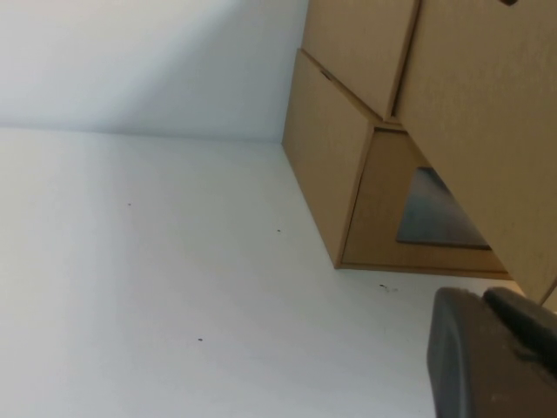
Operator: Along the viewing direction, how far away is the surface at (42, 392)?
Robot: The depth is 0.293 metres.
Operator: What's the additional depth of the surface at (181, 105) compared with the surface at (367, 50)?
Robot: About 0.198 metres further away.
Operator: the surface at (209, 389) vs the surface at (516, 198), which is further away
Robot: The surface at (209, 389) is the farther one.
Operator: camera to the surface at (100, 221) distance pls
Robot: I'd say 0.463 metres.
